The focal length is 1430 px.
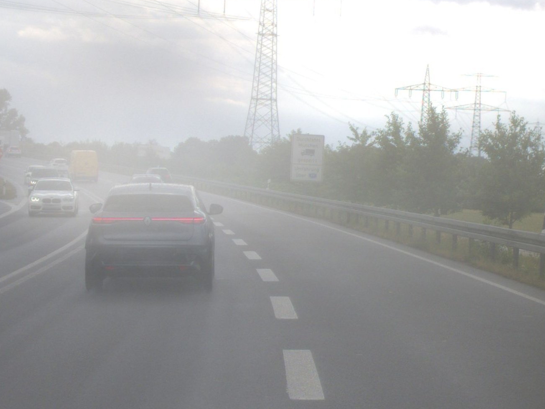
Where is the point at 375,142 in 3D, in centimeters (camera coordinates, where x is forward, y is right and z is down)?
(7875, 567, -338)

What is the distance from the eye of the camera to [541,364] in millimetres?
12287

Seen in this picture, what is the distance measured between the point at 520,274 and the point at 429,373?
40.4 ft

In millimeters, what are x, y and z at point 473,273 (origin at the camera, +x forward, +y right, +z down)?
(24183, 3401, 1157)

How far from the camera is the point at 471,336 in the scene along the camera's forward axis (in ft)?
47.4

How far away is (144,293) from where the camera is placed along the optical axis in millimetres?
18547

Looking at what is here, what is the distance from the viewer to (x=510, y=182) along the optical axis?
48.6 metres

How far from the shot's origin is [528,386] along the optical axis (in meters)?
11.1

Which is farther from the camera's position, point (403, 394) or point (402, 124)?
point (402, 124)

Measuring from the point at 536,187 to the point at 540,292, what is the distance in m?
29.5

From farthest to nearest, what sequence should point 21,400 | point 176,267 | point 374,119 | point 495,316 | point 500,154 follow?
point 374,119
point 500,154
point 176,267
point 495,316
point 21,400

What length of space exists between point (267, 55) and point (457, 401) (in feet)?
199

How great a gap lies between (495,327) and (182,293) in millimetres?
4692

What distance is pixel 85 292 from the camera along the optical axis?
18513mm

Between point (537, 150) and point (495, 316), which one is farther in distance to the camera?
point (537, 150)

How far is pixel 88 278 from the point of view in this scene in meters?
18.4

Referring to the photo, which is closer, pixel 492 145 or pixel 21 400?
pixel 21 400

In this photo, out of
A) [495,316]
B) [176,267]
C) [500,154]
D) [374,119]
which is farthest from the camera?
[374,119]

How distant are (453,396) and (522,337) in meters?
4.08

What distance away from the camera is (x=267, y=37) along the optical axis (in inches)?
2763

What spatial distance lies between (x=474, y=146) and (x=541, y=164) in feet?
32.2

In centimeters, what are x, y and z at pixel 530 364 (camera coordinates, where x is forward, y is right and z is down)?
(1231, 222, 137)

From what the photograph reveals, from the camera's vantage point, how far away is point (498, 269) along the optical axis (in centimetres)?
2517
